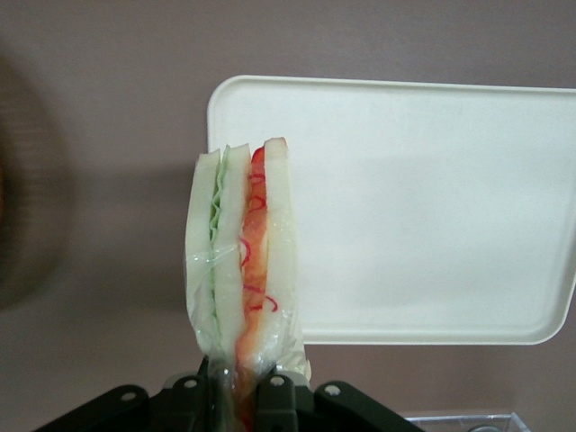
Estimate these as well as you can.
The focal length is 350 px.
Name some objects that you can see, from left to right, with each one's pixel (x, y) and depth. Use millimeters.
- brown round basket: [36, 184]; 327 mm
- white rectangular tray: [427, 213]; 347 mm

